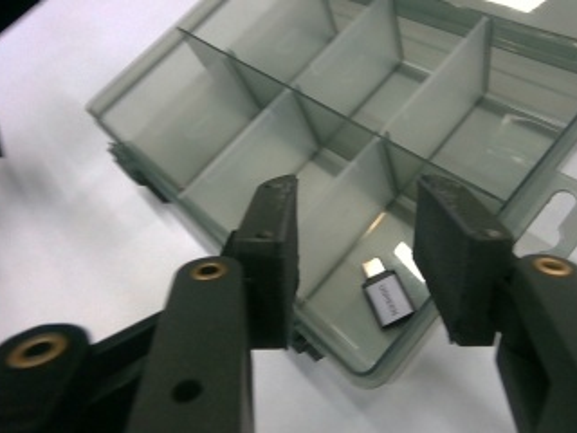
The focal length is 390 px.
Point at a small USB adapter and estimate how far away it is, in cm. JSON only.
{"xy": [386, 296], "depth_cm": 14.6}
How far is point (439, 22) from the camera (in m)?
0.170
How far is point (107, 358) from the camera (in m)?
0.064
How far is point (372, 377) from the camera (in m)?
0.103
